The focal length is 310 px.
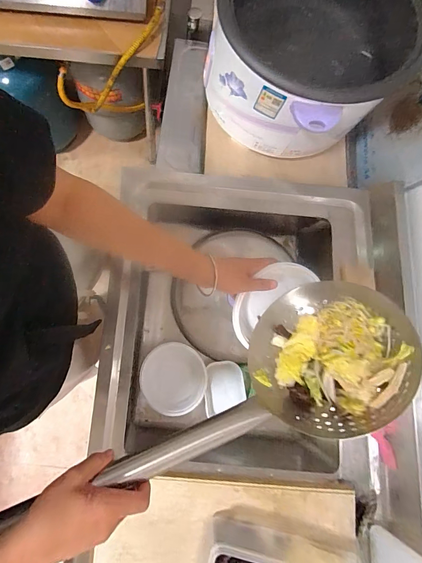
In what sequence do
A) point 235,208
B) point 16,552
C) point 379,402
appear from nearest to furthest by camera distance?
1. point 16,552
2. point 379,402
3. point 235,208

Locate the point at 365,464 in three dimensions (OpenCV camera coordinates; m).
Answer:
(0.276, 0.325, 0.707)

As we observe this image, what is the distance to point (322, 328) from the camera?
516mm

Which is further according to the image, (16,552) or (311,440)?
(311,440)

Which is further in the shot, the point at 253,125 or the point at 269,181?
the point at 269,181

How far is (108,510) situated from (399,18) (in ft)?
2.881

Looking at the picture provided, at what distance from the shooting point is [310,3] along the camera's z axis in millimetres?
590

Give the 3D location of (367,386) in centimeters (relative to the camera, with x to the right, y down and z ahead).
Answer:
(18.8, 12.1, 45.4)

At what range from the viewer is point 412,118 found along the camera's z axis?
2.254 ft

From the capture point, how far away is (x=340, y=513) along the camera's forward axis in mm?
670

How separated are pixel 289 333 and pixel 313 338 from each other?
0.036 meters

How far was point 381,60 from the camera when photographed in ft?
1.778

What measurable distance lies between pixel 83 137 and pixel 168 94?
2.343 feet

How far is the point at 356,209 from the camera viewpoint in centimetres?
73.0

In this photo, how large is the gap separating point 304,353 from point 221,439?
17.5cm

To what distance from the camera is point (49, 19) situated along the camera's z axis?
0.676 meters

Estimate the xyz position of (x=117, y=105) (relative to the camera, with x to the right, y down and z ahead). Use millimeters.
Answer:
(-362, -687, 1071)

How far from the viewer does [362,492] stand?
27.41 inches

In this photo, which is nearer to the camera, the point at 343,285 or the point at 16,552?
the point at 16,552

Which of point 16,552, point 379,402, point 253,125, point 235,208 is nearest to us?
point 16,552

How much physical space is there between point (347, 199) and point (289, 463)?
0.554m

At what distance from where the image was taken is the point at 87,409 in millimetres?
1389

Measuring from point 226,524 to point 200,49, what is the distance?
1092 mm
